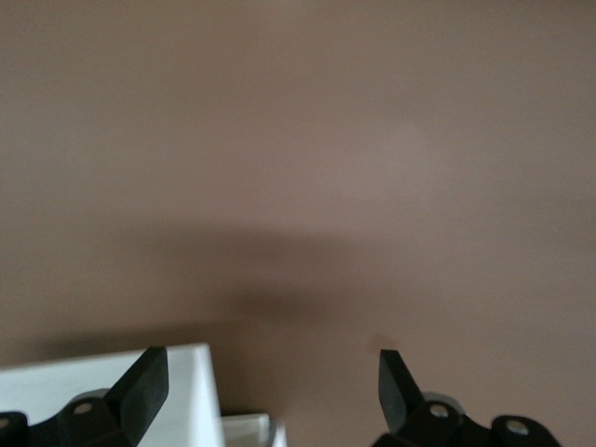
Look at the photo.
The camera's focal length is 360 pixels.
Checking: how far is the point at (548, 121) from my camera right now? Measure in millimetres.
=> 377mm
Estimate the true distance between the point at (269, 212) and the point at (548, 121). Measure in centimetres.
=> 31.4cm
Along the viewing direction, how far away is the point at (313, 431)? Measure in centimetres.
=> 42.5cm
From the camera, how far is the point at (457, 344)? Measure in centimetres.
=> 40.2cm
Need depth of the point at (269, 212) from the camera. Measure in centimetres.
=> 41.2cm
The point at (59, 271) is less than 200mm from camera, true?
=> Nope
